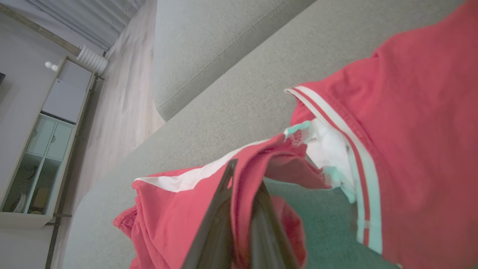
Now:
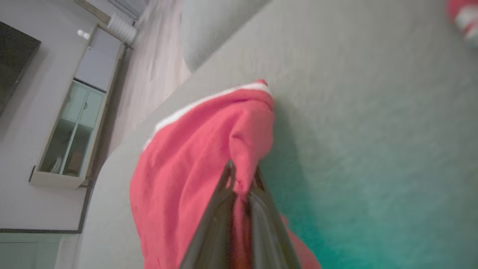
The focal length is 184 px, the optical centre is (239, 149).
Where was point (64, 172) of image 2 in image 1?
[29, 211]
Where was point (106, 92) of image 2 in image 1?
[75, 124]
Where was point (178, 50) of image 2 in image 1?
[150, 84]
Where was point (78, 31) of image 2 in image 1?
[46, 63]
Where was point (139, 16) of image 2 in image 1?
[109, 47]
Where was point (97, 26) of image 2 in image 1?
[66, 58]
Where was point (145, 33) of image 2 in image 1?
[117, 64]
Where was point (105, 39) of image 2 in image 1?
[75, 70]
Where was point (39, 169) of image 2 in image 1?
[2, 208]
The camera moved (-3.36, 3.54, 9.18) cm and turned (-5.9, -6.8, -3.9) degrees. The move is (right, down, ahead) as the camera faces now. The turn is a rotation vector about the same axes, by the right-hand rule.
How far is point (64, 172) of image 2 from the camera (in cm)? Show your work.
Same point in image 1: (29, 211)
Lens distortion: too large to triangulate
Depth ≈ 165.2 cm
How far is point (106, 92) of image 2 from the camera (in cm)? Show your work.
Same point in image 1: (75, 124)
Lens distortion: small
Corrected for the turn = (75, 124) rotated by (5.9, 6.8, 3.9) degrees = (110, 98)
Shift in y = 98 − 92 = 6 px, too small to triangulate
Depth ≈ 207.2 cm
